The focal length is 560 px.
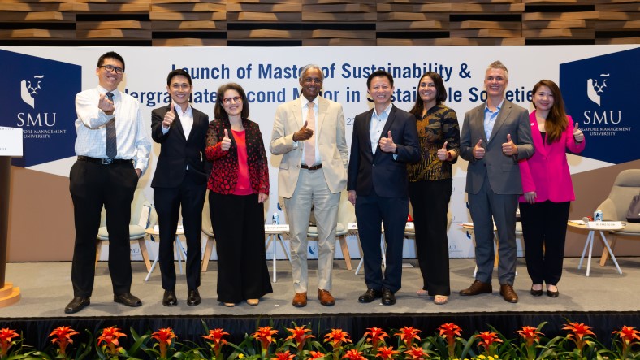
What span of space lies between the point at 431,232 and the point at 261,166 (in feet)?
4.55

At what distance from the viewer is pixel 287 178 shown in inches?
164

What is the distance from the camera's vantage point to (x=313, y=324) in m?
3.72

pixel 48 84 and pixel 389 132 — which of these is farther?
pixel 48 84

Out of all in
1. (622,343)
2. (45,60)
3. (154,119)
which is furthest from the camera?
(45,60)

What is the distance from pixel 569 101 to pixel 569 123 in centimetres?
241

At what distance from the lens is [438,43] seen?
689 cm

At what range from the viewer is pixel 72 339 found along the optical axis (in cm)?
361

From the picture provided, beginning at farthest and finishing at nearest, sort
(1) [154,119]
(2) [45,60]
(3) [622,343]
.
(2) [45,60], (1) [154,119], (3) [622,343]

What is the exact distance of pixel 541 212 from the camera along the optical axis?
4.41 metres

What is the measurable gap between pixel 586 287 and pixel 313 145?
8.97ft

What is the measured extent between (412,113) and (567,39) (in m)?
3.64

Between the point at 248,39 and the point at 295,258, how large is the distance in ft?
11.5

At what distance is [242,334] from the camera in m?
3.69

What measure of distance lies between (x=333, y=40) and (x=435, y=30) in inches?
49.7

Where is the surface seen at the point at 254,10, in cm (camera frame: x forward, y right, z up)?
(679, -79, 205)

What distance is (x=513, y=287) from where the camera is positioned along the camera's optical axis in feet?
16.1

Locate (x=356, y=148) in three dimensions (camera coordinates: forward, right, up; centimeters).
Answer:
(430, 28, 24)

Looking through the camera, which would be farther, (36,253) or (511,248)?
(36,253)

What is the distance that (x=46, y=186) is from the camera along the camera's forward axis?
6383 mm

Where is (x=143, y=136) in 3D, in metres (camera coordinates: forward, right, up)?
(4.22, -1.32, 0.33)

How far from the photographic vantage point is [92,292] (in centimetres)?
462

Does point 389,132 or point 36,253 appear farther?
point 36,253
